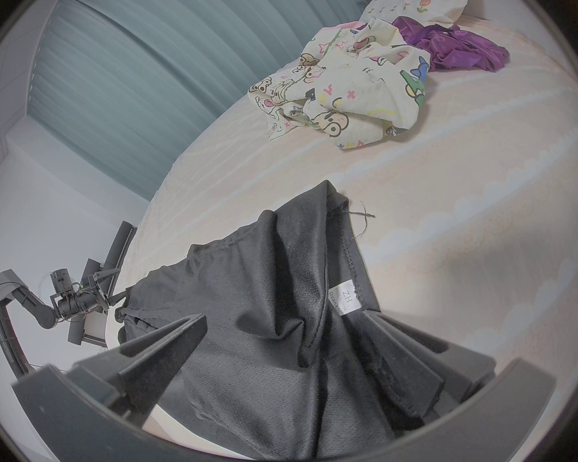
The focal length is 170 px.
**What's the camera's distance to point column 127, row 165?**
141.6 cm.

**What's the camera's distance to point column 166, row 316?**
18.3 cm.

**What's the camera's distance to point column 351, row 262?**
11.3 cm.

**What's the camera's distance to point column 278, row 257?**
12.7 cm.

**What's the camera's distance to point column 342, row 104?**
12.2 cm.

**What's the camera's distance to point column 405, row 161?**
12.0 cm.

